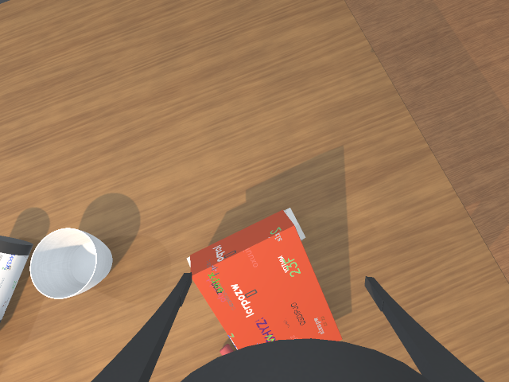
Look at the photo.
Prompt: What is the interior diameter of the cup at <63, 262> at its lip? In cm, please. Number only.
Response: 8.4

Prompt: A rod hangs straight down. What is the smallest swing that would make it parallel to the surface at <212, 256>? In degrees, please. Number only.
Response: 36

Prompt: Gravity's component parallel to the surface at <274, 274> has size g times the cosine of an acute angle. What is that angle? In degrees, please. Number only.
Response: 54

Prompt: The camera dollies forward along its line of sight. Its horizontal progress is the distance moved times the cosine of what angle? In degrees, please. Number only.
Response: 76

